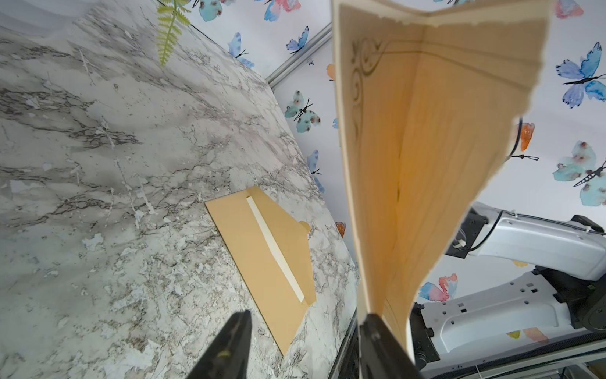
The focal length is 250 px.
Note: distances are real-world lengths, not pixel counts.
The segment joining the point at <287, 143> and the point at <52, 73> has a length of 53.6 cm.
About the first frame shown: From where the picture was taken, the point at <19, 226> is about 17.5 cm away.
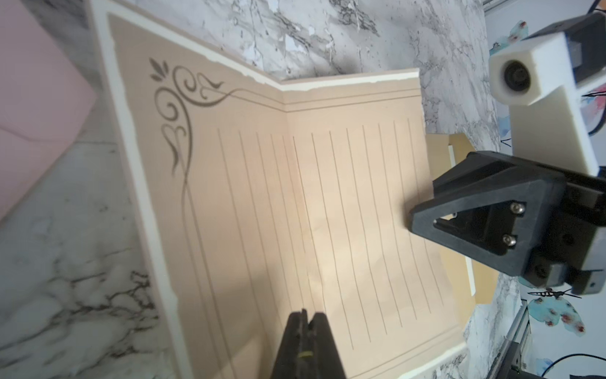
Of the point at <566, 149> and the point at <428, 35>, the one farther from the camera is the point at <428, 35>.
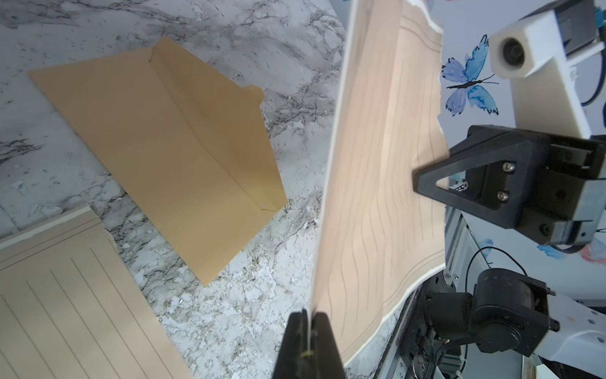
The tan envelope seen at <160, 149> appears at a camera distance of 24.4 cm.
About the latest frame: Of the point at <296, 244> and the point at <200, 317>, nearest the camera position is the point at <200, 317>.
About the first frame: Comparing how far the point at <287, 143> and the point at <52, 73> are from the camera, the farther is the point at <287, 143>.
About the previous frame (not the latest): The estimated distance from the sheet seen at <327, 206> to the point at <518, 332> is 62.1 cm.
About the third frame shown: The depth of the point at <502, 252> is 61.6 cm.
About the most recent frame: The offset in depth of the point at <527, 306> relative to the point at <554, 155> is 14.1 cm.
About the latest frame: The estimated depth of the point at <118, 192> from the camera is 21.4 cm.
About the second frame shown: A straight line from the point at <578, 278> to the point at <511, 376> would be 36.8 cm long.
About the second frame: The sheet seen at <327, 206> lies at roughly 14.4 cm from the camera.
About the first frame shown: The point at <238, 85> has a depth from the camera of 62.8 cm.
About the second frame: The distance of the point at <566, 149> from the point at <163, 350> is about 22.8 cm.
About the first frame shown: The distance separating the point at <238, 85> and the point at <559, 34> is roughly 78.0 cm.
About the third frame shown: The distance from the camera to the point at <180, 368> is 20.6 cm.
